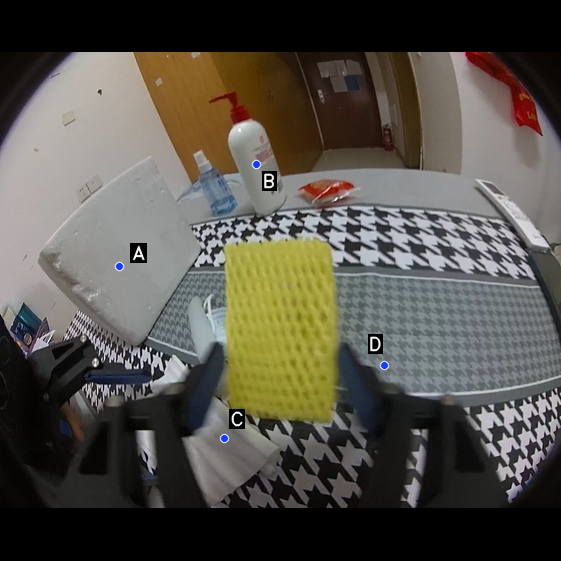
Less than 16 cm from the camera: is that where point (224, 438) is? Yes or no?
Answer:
Yes.
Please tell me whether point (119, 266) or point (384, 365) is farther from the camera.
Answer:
point (119, 266)
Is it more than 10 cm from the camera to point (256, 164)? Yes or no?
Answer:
Yes.
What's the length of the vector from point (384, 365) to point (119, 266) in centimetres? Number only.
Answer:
25.6
